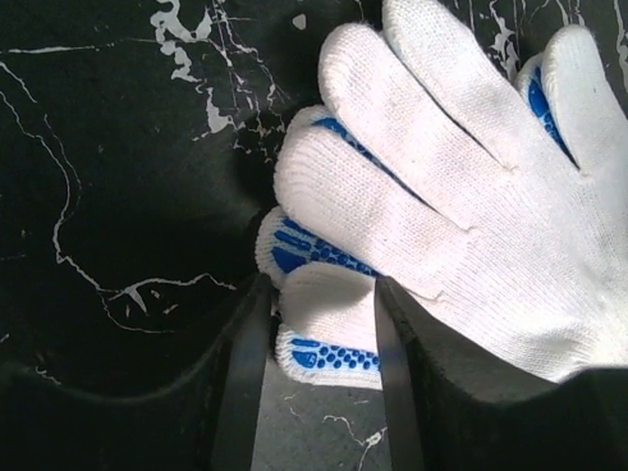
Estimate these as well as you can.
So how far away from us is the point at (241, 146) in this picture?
14.0 centimeters.

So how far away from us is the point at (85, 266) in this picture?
12.7 centimeters.

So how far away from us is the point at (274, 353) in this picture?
16.1 centimeters.

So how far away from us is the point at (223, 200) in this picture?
14.1 centimeters.

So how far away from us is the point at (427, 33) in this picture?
14.7 centimeters.

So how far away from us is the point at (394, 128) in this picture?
14.8 centimeters.

